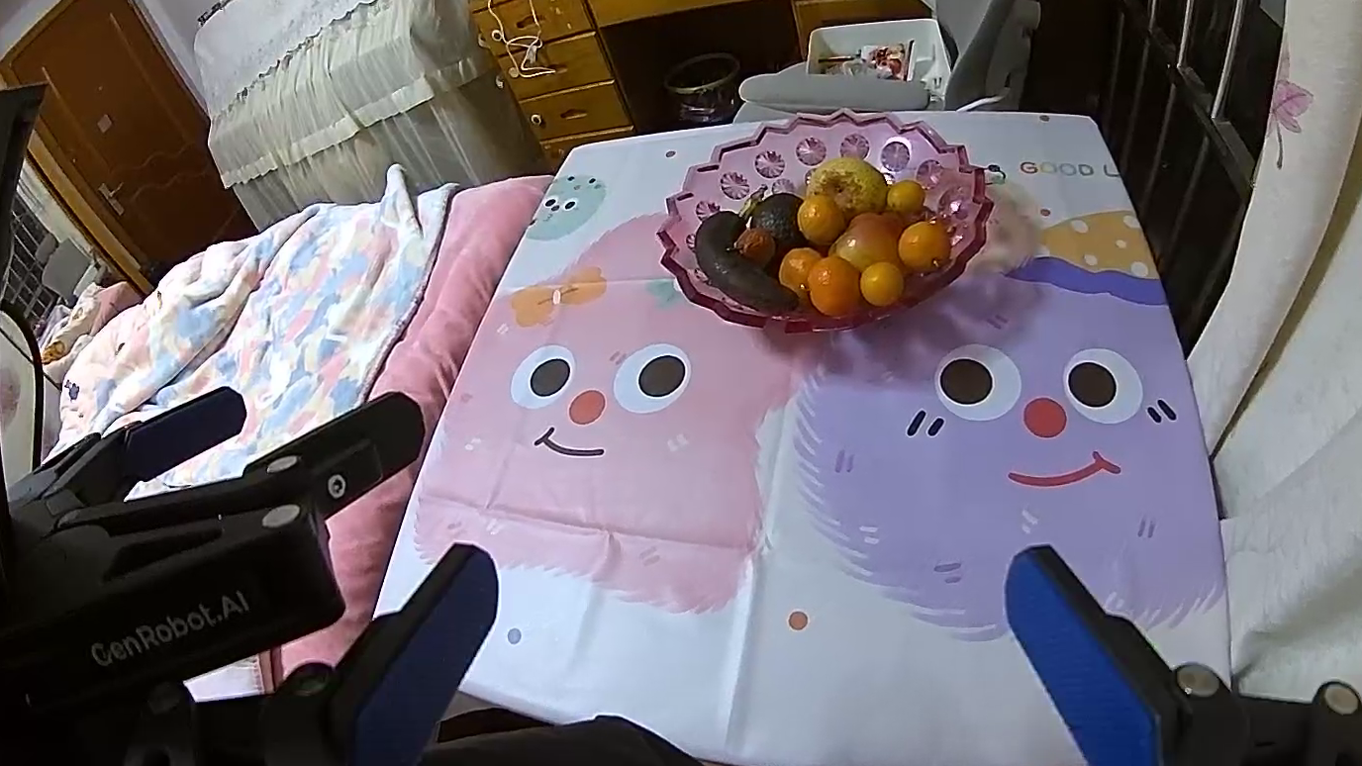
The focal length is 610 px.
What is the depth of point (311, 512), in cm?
7.8
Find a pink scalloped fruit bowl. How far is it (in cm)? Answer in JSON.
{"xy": [774, 157], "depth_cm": 57.3}
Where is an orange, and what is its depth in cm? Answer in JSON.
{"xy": [834, 283], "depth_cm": 43.9}
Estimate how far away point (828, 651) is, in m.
0.355
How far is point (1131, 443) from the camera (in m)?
0.380
